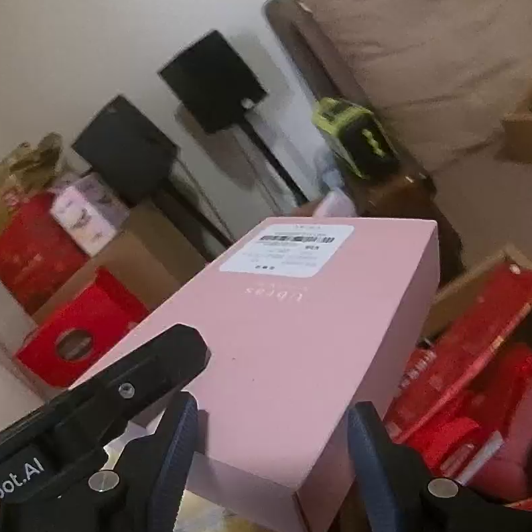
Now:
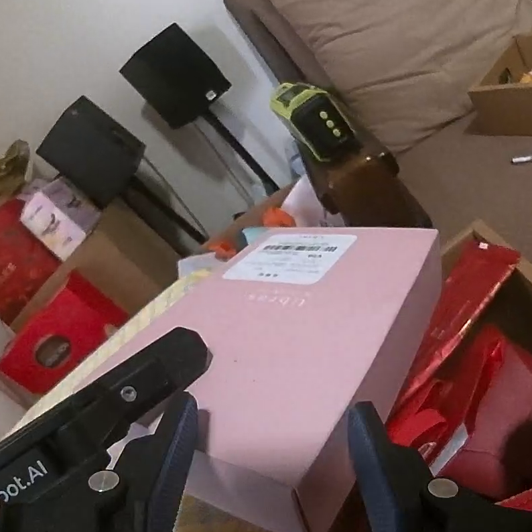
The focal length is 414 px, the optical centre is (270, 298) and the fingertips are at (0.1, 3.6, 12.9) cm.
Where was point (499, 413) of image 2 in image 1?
[525, 425]
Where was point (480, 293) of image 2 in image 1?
[510, 312]
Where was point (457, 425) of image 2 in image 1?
[490, 435]
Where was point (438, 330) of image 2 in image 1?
[470, 345]
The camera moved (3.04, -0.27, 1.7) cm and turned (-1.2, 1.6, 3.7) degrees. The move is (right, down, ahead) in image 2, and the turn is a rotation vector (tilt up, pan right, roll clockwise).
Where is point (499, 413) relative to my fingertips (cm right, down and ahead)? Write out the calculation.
Match in image 1: (525, 425)
Lens distortion: too large to triangulate
Depth by eye ≈ 24.9 cm
Right of the camera ≈ 16.0 cm
Down from the camera ≈ 8.1 cm
From the fingertips = (right, down, depth) - fingertips = (16.0, 8.1, 24.9) - (0.1, 3.6, 12.9) = (15.9, 4.5, 12.0) cm
Between the fingers? no
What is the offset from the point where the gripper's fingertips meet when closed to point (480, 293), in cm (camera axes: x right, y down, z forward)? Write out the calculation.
Match in image 1: (510, 312)
Lens distortion: too large to triangulate
Depth by eye ≈ 29.7 cm
Right of the camera ≈ 16.6 cm
Down from the camera ≈ -0.4 cm
From the fingertips = (right, down, depth) - fingertips = (16.6, -0.4, 29.7) - (0.1, 3.6, 12.9) = (16.5, -4.0, 16.8) cm
Between the fingers? no
